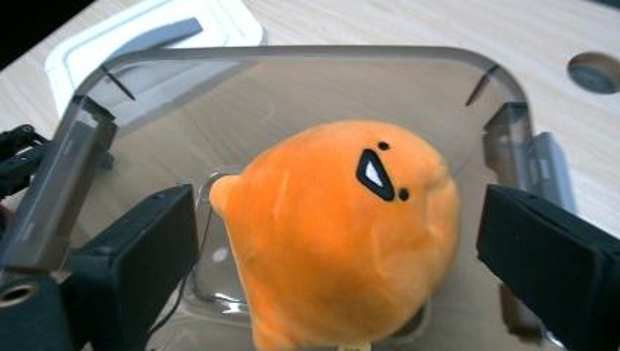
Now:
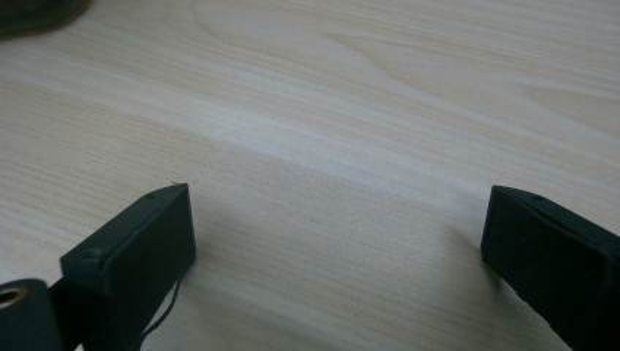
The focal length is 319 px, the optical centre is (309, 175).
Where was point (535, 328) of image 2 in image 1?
out of view
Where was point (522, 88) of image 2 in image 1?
out of view
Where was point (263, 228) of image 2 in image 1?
out of view
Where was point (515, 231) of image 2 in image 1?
on the gripper
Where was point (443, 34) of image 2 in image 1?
out of view
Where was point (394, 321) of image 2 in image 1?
out of view
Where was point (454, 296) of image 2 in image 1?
out of view
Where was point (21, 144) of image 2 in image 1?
out of view
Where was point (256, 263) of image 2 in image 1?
out of view
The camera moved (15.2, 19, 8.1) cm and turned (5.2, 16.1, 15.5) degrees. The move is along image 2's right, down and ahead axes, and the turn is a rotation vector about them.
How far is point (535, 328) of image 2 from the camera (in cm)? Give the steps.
In image 1: out of view, so can't triangulate
Estimated depth ≈ 9.2 cm
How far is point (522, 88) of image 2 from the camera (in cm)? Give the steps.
In image 1: out of view, so can't triangulate
Estimated depth ≈ 13.4 cm
